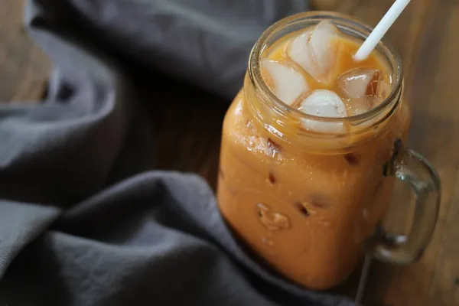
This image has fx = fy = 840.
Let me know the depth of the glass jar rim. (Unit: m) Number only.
0.408
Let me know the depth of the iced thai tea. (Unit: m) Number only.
0.385
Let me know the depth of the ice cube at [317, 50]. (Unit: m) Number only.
0.394
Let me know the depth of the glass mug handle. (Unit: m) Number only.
0.424
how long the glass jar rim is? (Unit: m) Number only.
0.072
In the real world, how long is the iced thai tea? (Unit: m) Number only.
0.122
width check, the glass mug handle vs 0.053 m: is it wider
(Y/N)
N
